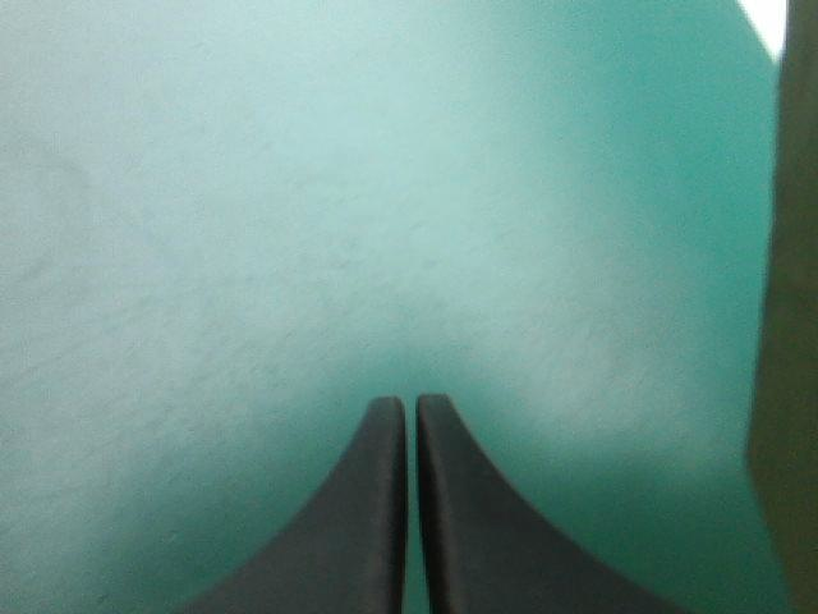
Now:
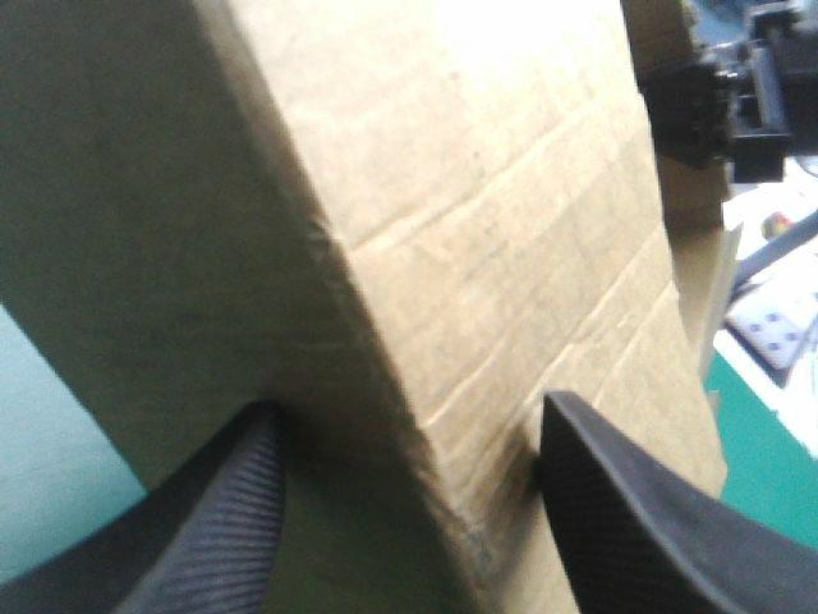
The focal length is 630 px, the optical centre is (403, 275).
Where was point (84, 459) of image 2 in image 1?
[342, 268]
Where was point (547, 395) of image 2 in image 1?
on the gripper
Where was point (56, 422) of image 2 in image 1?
[315, 228]
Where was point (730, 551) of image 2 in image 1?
on the gripper
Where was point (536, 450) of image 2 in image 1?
on the gripper
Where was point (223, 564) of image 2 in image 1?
on the gripper
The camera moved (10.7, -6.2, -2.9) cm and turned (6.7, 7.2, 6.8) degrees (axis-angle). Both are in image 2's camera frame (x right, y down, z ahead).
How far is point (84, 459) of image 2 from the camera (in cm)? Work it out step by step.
Match in image 1: (342, 268)
Lens distortion: small
Corrected for the turn = (342, 268) rotated by (-6.7, -7.2, -6.8) degrees = (264, 355)
Shift in x = 264 - 84 = 180 px
Pixels from centre = 264 - 403 = -139 px
Depth = (focal length · move right - pixels from centre · move ahead) / shift = (630 · 10.7 - (-139) · (-2.9)) / 180 = (6741 - 403.1) / 180 = 6337.9 / 180 = 35.2 cm
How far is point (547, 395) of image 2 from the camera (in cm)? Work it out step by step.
Match in image 1: it moves with the camera, so can't triangulate
Depth ≈ 11.3 cm
